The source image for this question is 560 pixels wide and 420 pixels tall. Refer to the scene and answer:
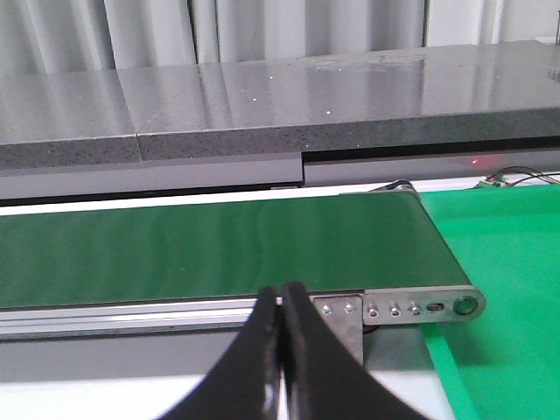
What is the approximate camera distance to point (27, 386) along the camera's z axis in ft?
1.08

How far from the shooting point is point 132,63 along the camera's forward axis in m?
1.20

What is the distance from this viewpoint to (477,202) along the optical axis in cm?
49.2

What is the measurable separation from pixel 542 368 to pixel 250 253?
225mm

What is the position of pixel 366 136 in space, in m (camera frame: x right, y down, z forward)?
(0.117, -0.084, 0.571)

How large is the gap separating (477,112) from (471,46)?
0.60 metres

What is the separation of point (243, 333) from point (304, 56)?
1153mm

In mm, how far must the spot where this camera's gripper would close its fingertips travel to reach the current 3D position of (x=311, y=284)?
189

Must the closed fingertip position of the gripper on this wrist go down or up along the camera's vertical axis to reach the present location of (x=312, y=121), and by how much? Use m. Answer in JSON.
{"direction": "up", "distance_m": 0.137}

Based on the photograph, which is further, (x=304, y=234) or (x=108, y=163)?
(x=108, y=163)

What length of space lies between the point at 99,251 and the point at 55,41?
103.7cm

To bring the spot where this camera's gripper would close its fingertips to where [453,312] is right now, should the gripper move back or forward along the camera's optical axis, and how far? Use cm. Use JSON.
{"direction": "forward", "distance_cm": 17.6}

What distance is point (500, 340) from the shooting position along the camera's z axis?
33.0 cm

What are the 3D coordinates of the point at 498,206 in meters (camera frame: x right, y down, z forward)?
(0.250, 0.008, 0.492)

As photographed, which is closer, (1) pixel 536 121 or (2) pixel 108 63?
(1) pixel 536 121

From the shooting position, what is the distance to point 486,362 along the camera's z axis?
313mm

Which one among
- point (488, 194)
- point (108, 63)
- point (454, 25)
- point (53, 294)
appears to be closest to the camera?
point (53, 294)

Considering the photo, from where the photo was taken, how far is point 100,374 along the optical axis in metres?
0.33

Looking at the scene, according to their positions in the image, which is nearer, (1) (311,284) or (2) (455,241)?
(1) (311,284)

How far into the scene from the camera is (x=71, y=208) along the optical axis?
0.61m

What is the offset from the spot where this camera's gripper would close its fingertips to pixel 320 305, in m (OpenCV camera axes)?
(0.027, 0.041, 0.179)

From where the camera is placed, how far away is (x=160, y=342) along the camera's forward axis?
1.185 ft

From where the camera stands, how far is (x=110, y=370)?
337mm

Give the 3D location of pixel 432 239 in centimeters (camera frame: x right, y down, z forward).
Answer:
(12.3, 3.1, 34.4)

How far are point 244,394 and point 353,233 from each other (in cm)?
30.1

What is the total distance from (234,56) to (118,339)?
0.96 meters

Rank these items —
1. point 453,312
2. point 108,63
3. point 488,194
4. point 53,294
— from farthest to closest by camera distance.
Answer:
point 108,63 > point 488,194 > point 53,294 > point 453,312
